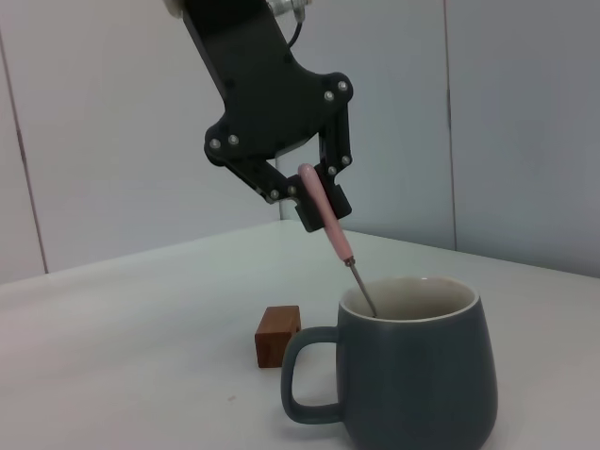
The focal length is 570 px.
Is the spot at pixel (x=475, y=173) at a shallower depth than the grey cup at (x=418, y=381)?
No.

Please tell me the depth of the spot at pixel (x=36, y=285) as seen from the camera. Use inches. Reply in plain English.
The spot at pixel (x=36, y=285) has a depth from the camera of 30.6in.

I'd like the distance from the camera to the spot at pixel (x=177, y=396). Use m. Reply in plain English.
The spot at pixel (x=177, y=396) sits 0.429m from the camera.

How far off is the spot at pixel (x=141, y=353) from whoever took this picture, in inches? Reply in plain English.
The spot at pixel (x=141, y=353) has a depth from the camera of 20.3in.

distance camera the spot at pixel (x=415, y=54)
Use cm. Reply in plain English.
Relative to the camera, the spot at pixel (x=415, y=54) sits at a depth of 74.5cm.

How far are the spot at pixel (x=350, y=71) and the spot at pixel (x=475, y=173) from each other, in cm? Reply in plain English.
A string stretched from the spot at pixel (x=350, y=71) to the spot at pixel (x=475, y=173) would measure 25.3cm.

